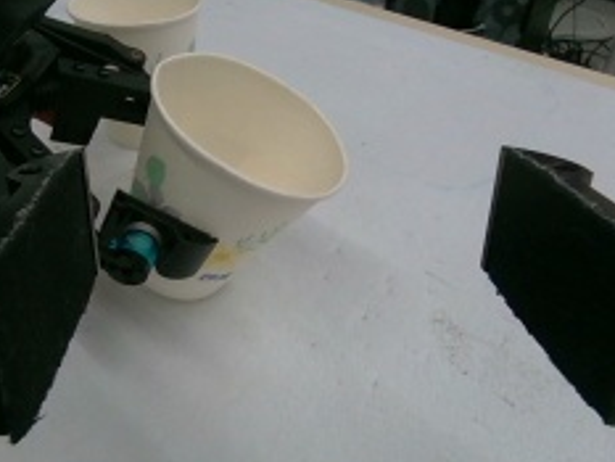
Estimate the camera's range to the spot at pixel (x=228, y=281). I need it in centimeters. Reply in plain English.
Looking through the camera, the spot at pixel (x=228, y=281) is about 25.8 centimetres away.
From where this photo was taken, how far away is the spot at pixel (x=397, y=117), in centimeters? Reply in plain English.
The depth of the spot at pixel (x=397, y=117) is 38.2 centimetres.
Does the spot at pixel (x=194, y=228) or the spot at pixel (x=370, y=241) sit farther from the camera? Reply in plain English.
Of the two, the spot at pixel (x=194, y=228) and the spot at pixel (x=370, y=241), the farther is the spot at pixel (x=370, y=241).
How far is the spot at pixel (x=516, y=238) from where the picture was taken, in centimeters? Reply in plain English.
The distance between the camera and the spot at pixel (x=516, y=238) comes out to 10.7 centimetres.
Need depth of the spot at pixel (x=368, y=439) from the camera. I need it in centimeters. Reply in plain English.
The spot at pixel (x=368, y=439) has a depth from the camera of 20.7 centimetres.
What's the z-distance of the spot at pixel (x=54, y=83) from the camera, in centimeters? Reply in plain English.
Along the camera's viewing axis, the spot at pixel (x=54, y=83) is 21.7 centimetres out.
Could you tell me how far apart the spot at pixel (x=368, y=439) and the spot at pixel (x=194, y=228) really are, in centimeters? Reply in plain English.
The 3D distance between the spot at pixel (x=368, y=439) and the spot at pixel (x=194, y=228) comes to 9.7 centimetres.
